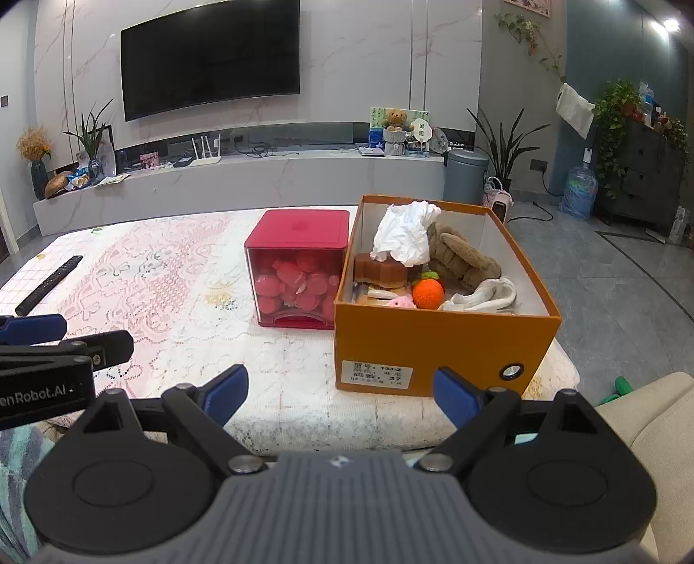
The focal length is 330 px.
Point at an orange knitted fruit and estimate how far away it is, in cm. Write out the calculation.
Location: (429, 293)
Edges: (411, 290), (444, 290)
Apparent size = 444 - 411 = 33 px
Actual size ≈ 4.2 cm
Depth = focal length * actual size / apparent size = 330 * 4.2 / 33 = 42.0 cm
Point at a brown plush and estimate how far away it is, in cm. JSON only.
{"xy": [462, 258], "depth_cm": 38.6}
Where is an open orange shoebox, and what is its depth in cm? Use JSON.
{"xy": [438, 347], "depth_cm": 27.4}
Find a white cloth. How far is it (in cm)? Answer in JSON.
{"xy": [405, 234], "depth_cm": 40.7}
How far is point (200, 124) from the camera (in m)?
1.720
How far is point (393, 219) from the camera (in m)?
0.445
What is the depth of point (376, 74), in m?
1.633
